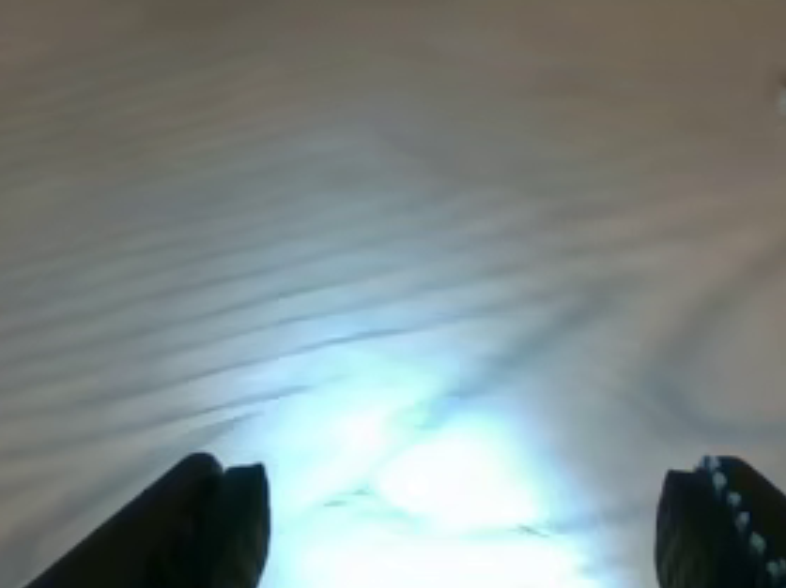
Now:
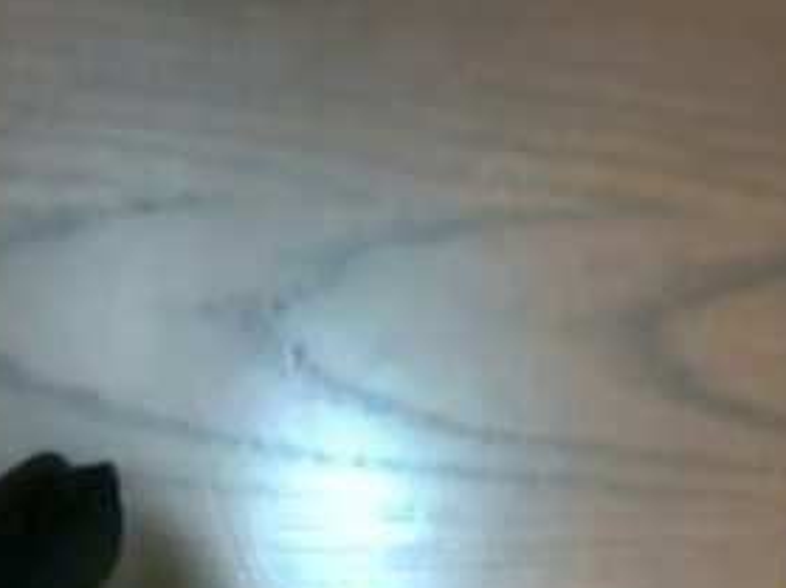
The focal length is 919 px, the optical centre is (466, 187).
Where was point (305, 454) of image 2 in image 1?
out of view
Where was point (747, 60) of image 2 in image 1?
[340, 212]
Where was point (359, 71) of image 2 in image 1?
out of view
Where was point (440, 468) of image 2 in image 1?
out of view
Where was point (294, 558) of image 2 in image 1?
out of view
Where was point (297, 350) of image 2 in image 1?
out of view
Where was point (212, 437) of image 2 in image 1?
out of view
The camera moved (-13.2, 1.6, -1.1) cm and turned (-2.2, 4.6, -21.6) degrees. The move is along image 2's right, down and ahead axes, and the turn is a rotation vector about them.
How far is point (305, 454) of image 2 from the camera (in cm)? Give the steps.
Match in image 1: out of view, so can't triangulate
Depth by eye ≈ 26.1 cm
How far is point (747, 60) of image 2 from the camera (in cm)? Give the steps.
Match in image 1: (340, 212)
Lens distortion: small
Corrected for the turn = (340, 212) rotated by (2.2, -4.6, 21.6) degrees = (272, 115)
Disparity in x = 272 - 747 = -475 px
Pixels from centre = 272 - 466 = -194 px
Depth = (focal length × move right - pixels from centre × move ahead) / disparity = (919 × (-13.2) - (-194) × (-1.1)) / (-475) = (-12130.8 - 213.4) / (-475) = -12344.2 / (-475) = 26.0 cm
